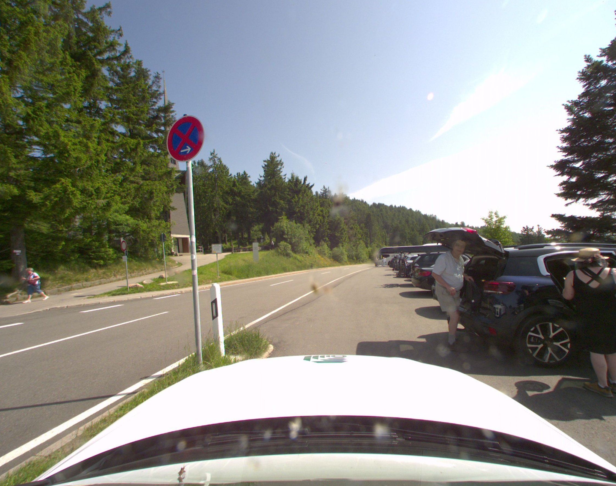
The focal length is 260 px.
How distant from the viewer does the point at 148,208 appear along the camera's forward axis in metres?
23.9

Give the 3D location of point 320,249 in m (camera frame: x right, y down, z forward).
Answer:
(3.20, 1.67, 63.55)

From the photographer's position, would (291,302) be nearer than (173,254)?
Yes

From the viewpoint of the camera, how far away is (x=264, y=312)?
293 inches

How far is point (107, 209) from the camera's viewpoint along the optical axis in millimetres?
16203

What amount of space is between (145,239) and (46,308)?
1185 cm

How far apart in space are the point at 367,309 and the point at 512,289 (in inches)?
166

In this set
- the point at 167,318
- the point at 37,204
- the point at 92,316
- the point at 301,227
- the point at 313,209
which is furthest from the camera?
the point at 313,209

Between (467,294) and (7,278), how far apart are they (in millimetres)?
22090

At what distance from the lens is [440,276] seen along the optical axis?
162 inches

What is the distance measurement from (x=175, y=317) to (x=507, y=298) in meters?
7.59

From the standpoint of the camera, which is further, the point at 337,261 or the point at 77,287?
the point at 337,261

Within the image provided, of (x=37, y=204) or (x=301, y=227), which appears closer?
(x=37, y=204)

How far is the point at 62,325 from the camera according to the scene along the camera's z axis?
7159mm

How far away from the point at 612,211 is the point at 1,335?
1941cm

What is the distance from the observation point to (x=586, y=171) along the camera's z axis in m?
11.6

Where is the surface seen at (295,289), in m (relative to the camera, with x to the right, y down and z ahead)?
(-0.56, 2.28, 13.15)

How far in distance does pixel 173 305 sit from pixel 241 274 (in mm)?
15373

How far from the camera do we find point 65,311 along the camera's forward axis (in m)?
9.81

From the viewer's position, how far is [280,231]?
155 ft

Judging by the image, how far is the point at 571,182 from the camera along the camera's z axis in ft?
38.1

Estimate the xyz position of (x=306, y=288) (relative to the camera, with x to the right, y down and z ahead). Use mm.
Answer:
(-37, 2259, 13104)

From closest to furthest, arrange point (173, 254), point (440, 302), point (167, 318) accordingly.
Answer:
point (440, 302)
point (167, 318)
point (173, 254)
